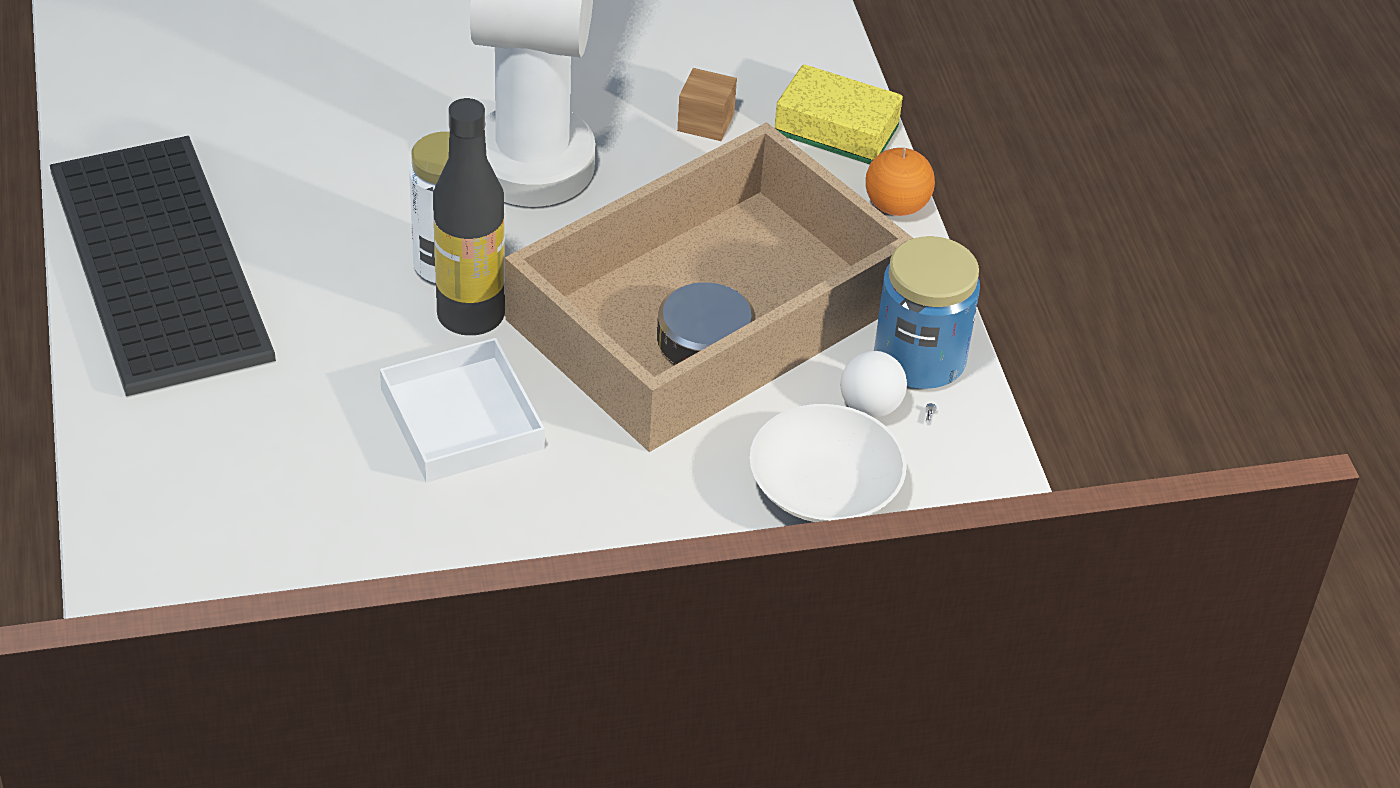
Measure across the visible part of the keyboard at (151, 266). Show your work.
Actual span ≈ 13.0 cm
Endpoints: (89, 287), (229, 240)
Span in pixels = √((229 - 89)² + (287 - 240)²) = 148 px
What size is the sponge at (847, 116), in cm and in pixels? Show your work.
Actual span ≈ 11.3 cm
Endpoints: (781, 95), (894, 132)
Span in pixels = √((894 - 781)² + (132 - 95)²) = 119 px
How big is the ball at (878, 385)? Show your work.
Actual span ≈ 5.5 cm
Endpoints: (844, 368), (902, 397)
Span in pixels = √((902 - 844)² + (397 - 368)²) = 65 px
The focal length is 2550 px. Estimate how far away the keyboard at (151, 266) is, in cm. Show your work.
Depth = focal length · actual span / span in pixels = 2550 · 13.0 / 148 = 224.0 cm
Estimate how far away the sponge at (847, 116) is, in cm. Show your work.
Depth = focal length · actual span / span in pixels = 2550 · 11.3 / 119 = 242.1 cm
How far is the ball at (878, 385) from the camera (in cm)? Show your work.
Depth = focal length · actual span / span in pixels = 2550 · 5.5 / 65 = 215.8 cm
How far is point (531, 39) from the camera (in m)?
2.223
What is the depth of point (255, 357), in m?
2.182
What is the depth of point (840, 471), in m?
2.135
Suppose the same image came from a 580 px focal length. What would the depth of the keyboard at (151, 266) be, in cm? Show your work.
Depth = focal length · actual span / span in pixels = 580 · 13.0 / 148 = 50.9 cm
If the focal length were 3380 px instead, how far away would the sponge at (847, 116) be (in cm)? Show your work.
Depth = focal length · actual span / span in pixels = 3380 · 11.3 / 119 = 321.0 cm
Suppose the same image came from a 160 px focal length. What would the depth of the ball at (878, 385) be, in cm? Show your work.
Depth = focal length · actual span / span in pixels = 160 · 5.5 / 65 = 13.5 cm
